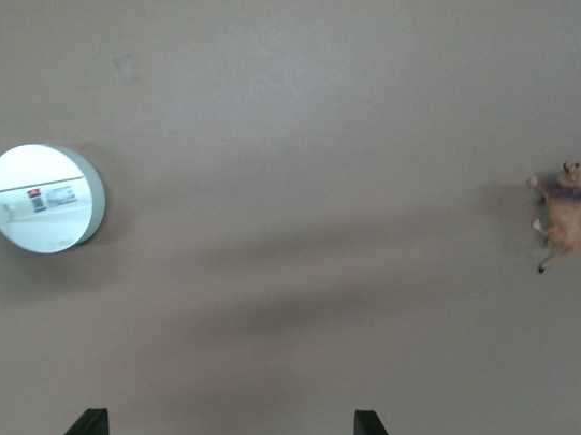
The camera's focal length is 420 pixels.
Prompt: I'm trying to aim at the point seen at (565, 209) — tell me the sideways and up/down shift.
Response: For a straight-on approach to the point seen at (565, 209), shift the end effector 32.6 centimeters to the right and 9.3 centimeters up.

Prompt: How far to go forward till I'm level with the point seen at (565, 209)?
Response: Along the tool axis, the point seen at (565, 209) sits beyond the tool tip by 27.1 centimeters.

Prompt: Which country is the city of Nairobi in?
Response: Nairobi is in Kenya.

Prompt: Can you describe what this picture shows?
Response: A round white object with a label lies on the left of a plain greyish-brown surface, a small brown toy animal is partly in view on the right, and two dark gripper tips show at the bottom edge.

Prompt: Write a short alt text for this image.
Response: White round object and brown toy animal

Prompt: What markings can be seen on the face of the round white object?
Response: It has a thin dark line across it and a label with a small red patch and dark printing.

